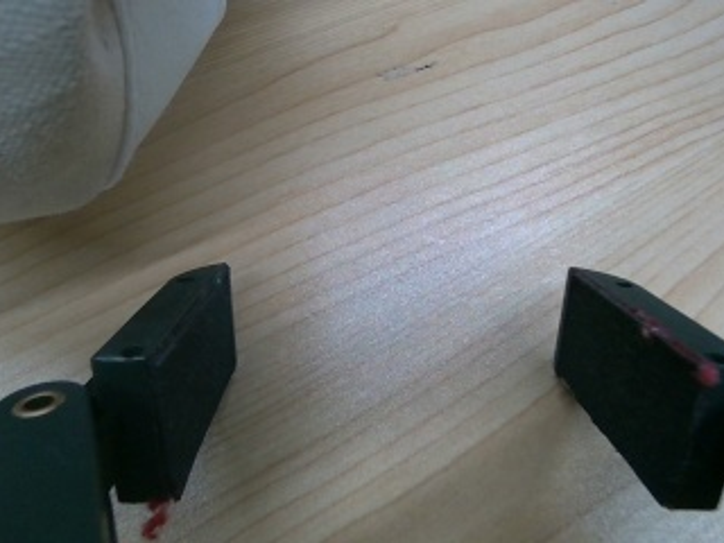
> Report the point-to-point distance between the surface at 21,263 and the white bag at 7,102.
Between the surface at 21,263 and the white bag at 7,102, the distance is 80 millimetres.
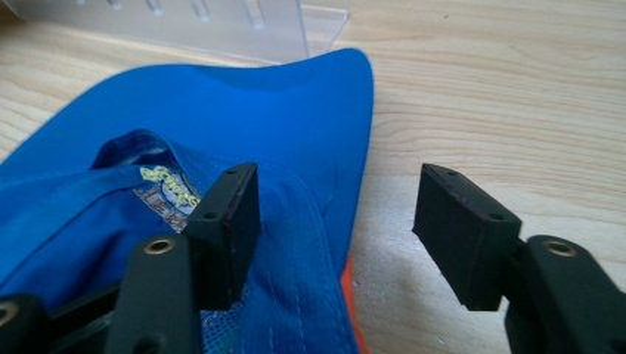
> Report the point-to-point distance between the cap at 265,112 and the surface at 313,154.
Between the cap at 265,112 and the surface at 313,154, the distance is 44 millimetres.
